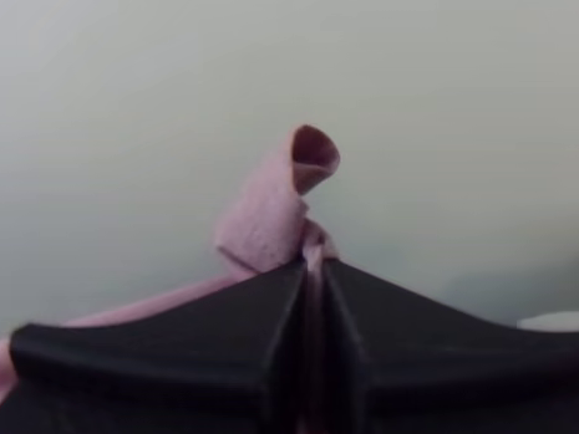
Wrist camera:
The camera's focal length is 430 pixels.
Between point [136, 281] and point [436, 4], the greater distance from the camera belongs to point [136, 281].
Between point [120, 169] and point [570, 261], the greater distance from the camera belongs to point [570, 261].
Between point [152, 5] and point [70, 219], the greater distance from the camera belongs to point [70, 219].
